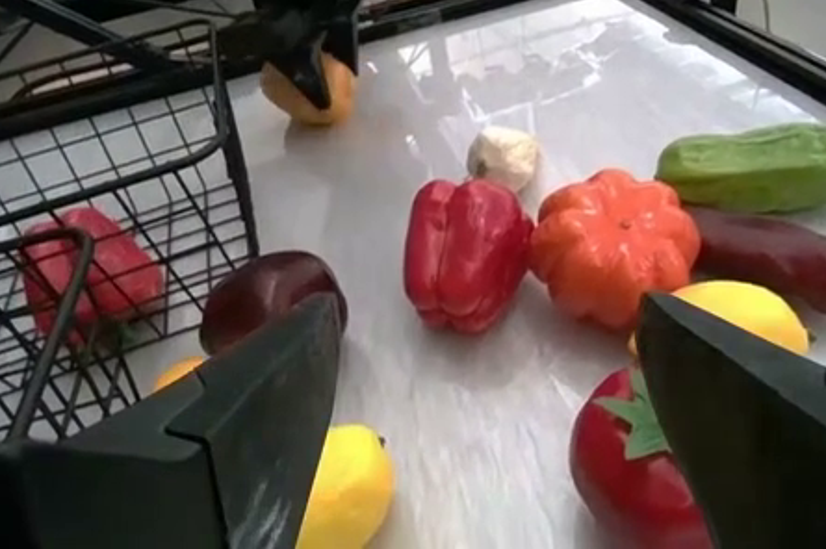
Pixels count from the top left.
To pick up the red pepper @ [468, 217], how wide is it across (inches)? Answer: approx. 2.5 inches
